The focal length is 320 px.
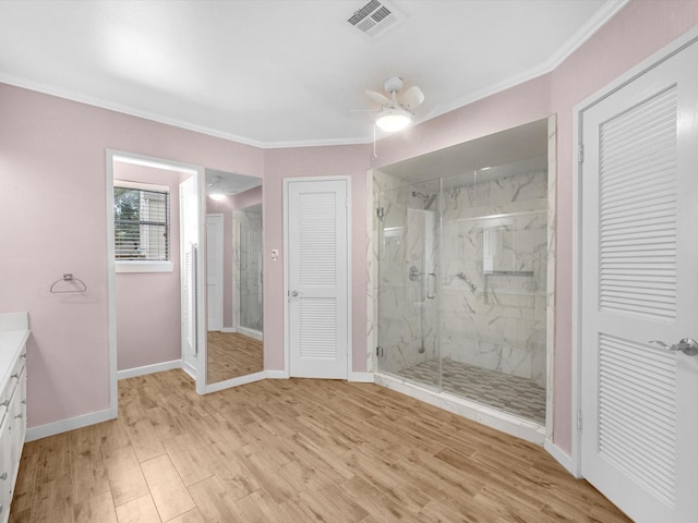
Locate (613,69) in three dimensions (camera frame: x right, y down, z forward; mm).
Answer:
(1378, -1003, 1670)

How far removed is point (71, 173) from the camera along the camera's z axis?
8.20ft

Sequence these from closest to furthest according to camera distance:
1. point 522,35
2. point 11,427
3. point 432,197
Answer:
point 11,427 → point 522,35 → point 432,197

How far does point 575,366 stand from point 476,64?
2043mm

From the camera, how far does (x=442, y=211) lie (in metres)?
3.43

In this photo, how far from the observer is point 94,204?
8.52ft

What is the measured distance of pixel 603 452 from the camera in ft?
5.79

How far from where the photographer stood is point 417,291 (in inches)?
144

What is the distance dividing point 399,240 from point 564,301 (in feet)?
5.99

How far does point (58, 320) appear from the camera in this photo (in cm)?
245

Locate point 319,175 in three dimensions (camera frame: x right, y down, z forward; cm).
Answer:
(-33, -94, 354)

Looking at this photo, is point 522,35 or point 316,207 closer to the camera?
point 522,35

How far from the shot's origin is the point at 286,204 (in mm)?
3557

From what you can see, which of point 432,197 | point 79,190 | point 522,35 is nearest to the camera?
point 522,35

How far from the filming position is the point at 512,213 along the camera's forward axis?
3.42 meters

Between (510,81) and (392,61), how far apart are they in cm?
90

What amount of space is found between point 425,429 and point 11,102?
153 inches

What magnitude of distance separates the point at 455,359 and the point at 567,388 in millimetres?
1806

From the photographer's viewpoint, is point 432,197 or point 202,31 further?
point 432,197

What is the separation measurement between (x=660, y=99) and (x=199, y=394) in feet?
12.9

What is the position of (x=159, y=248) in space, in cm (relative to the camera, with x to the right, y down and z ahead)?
(-224, -15, 379)

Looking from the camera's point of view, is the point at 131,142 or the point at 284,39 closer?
the point at 284,39

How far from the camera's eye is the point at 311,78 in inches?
92.0
